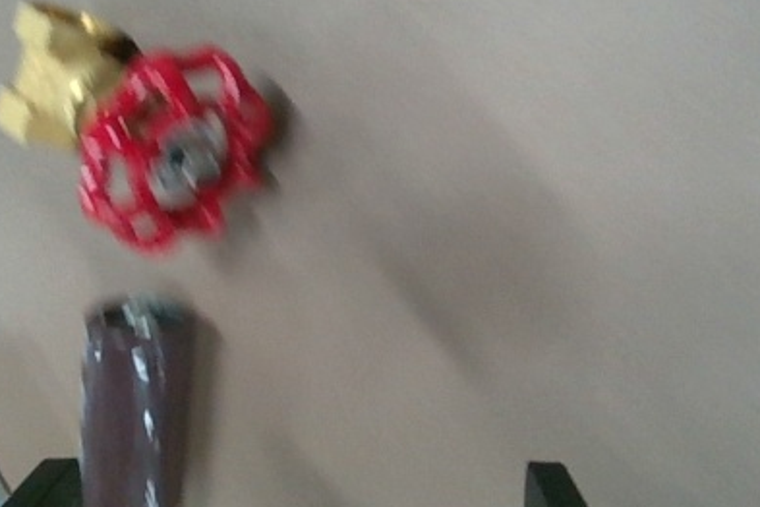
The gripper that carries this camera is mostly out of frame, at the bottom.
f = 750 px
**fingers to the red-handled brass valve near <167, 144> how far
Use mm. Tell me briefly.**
The gap is 84 millimetres.

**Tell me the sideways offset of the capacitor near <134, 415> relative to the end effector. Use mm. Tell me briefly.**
About 48 millimetres left.

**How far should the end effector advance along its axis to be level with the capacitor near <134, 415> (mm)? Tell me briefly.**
Approx. 40 millimetres.

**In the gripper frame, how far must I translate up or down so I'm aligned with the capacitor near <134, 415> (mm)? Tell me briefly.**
Should be 6 millimetres up.

